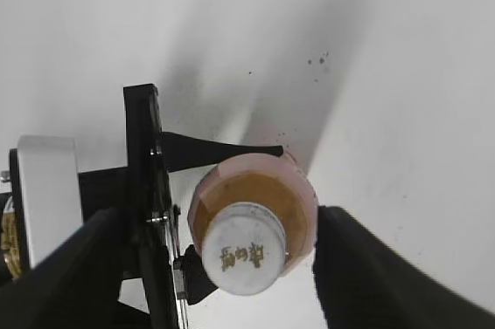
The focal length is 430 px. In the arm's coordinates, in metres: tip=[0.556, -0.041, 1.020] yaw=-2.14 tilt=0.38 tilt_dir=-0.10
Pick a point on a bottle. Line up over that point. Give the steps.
Bottle: pixel (254, 205)
Where the gripper would land: (232, 215)
Error right in the picture: about 0.007 m
Error up in the picture: about 0.000 m
Picture right, in the arm's axes = (cos(yaw), sin(yaw)) = (cos(-2.14), sin(-2.14)) = (-0.539, -0.842)
Picture up, in the arm's axes = (-sin(yaw), cos(yaw)) = (0.842, -0.539)
Move = error right * picture right + error up * picture up = 0.007 * (-0.539, -0.842) + 0.000 * (0.842, -0.539) = (-0.004, -0.006) m
Goal = tip + move = (0.556, -0.041) + (-0.004, -0.006) = (0.552, -0.047) m
Length of the move = sqrt((-0.004)^2 + (-0.006)^2) = 0.007 m
Lined up before moving (within 0.02 m)? 0.007 < 0.02, so yes
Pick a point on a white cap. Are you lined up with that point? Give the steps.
White cap: pixel (245, 243)
Where the gripper would land: (232, 215)
Error right in the picture: about 0.005 m
Error up in the picture: about -0.008 m
Picture right, in the arm's axes = (cos(yaw), sin(yaw)) = (cos(-2.14), sin(-2.14)) = (-0.539, -0.842)
Picture up, in the arm's axes = (-sin(yaw), cos(yaw)) = (0.842, -0.539)
Move = error right * picture right + error up * picture up = 0.005 * (-0.539, -0.842) + (-0.008) * (0.842, -0.539) = (-0.009, 0.000) m
Goal = tip + move = (0.556, -0.041) + (-0.009, 0.000) = (0.547, -0.041) m
Length of the move = sqrt((-0.009)^2 + 0.000^2) = 0.009 m
Lined up (within 0.02 m)? 0.009 < 0.02, so yes
